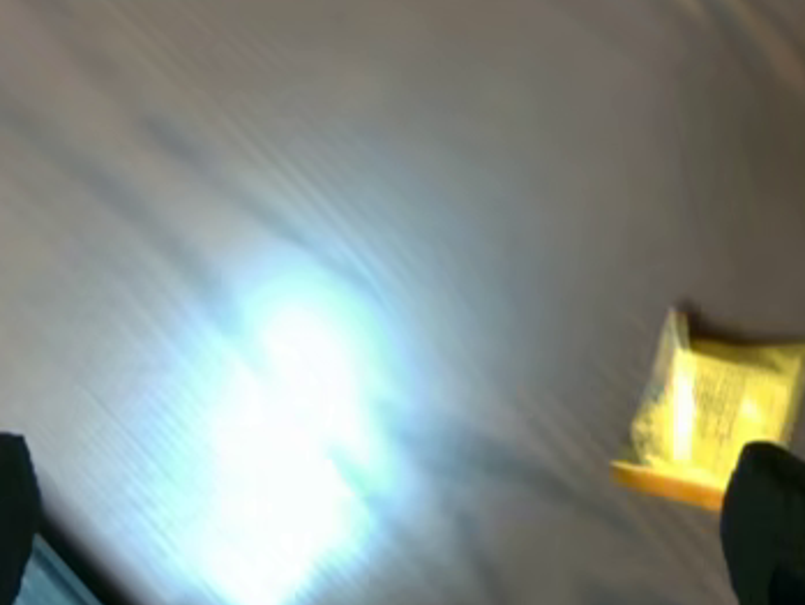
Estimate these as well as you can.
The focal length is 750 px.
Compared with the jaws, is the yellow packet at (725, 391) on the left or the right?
right

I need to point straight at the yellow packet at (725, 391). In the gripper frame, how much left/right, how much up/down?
right: 13.5 cm / down: 11.5 cm

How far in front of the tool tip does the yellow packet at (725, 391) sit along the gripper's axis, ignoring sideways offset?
15.5 cm

